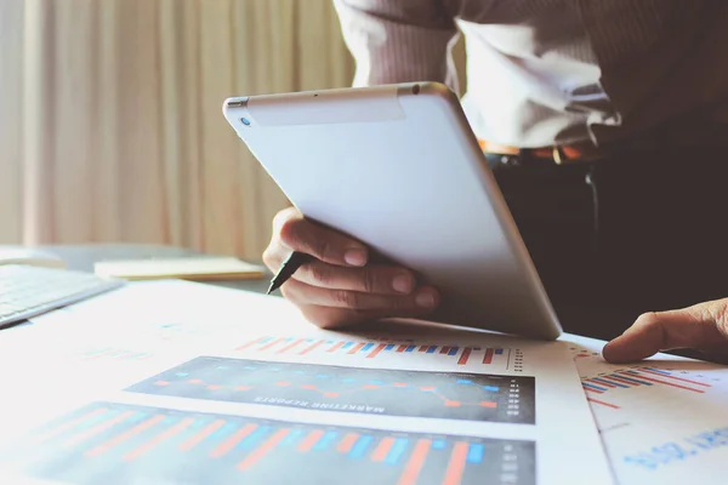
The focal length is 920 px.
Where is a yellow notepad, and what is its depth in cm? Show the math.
Pixel: (180, 268)
Edge pixels: (95, 268), (263, 268)
Size in the image = 263 - 95 = 168 px
Real size ~ 16.1 cm
Depth = focal length * real size / size in the image = 920 * 16.1 / 168 = 88.2 cm
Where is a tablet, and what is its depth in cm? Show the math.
Pixel: (403, 192)
Edge pixels: (235, 97), (561, 330)
Size in the image = sqrt((561 - 235)**2 + (330 - 97)**2) = 401 px
Real size ~ 21.2 cm
Depth = focal length * real size / size in the image = 920 * 21.2 / 401 = 48.6 cm
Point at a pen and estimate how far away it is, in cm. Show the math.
Pixel: (288, 269)
Edge pixels: (267, 294), (303, 252)
Size in the image = sqrt((303 - 267)**2 + (294 - 252)**2) = 55 px
Real size ~ 3.4 cm
Depth = focal length * real size / size in the image = 920 * 3.4 / 55 = 56.9 cm
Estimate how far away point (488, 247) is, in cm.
49.6
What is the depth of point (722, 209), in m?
0.72
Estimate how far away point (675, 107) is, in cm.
73.4
